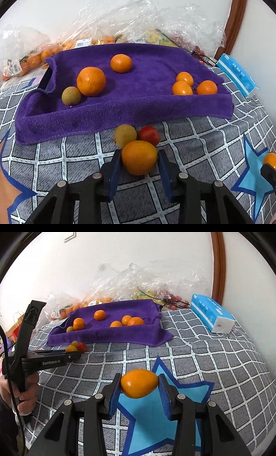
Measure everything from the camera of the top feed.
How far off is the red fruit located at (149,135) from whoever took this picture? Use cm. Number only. 12.3
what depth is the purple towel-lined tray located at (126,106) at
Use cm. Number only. 12.4
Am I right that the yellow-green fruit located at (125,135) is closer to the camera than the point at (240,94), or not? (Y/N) Y
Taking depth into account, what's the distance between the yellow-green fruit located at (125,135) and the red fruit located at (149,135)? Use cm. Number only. 2.5
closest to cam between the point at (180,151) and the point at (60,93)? point at (180,151)
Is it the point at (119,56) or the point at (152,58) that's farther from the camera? point at (152,58)
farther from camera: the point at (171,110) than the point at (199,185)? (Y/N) Y
